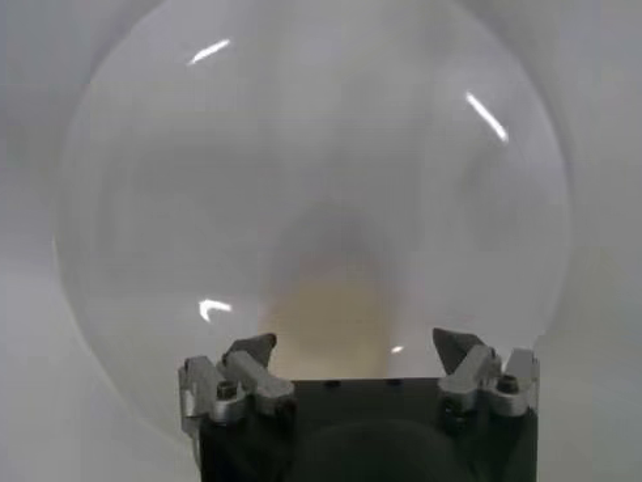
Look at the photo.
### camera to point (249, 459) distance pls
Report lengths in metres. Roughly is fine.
Approx. 0.13 m

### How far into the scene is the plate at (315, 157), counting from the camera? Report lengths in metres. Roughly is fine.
Approx. 0.28 m

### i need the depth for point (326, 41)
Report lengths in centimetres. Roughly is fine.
Approx. 27 cm

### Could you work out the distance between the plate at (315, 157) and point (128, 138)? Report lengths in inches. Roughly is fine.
Approx. 5 in

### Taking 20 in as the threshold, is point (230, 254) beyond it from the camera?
No

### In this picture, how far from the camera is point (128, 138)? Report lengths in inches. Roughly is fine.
Approx. 11 in

